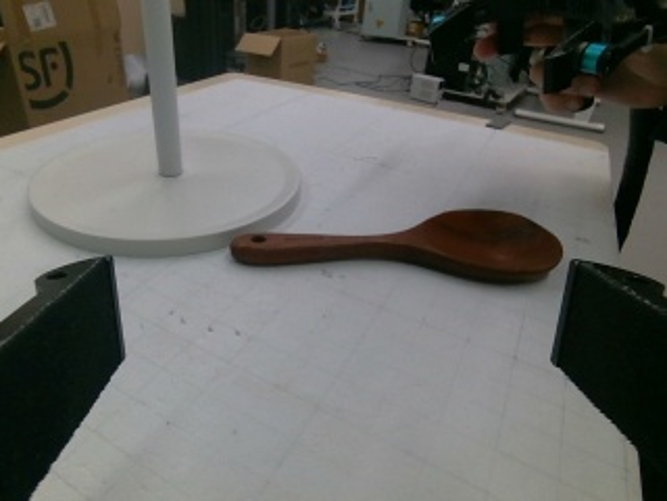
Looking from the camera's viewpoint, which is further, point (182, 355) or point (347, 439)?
point (182, 355)

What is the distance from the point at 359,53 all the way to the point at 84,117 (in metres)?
3.892

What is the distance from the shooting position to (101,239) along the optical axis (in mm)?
275

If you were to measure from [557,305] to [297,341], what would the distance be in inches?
6.48

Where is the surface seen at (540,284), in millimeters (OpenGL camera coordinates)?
(134, -22, -306)

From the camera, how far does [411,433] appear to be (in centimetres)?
19.3

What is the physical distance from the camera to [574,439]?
0.202 m

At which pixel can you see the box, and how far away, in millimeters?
(53, 57), 1540 millimeters

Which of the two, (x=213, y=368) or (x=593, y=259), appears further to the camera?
(x=593, y=259)

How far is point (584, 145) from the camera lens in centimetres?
60.2

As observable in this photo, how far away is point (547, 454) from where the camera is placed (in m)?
0.193

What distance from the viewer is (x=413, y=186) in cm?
42.6

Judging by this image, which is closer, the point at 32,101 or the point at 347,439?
the point at 347,439

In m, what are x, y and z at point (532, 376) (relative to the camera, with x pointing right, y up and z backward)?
(0.097, -0.062, -0.232)

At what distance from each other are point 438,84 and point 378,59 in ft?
3.211

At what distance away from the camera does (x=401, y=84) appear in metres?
3.361

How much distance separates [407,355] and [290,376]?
0.062m

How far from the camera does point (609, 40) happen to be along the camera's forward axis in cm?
27.5
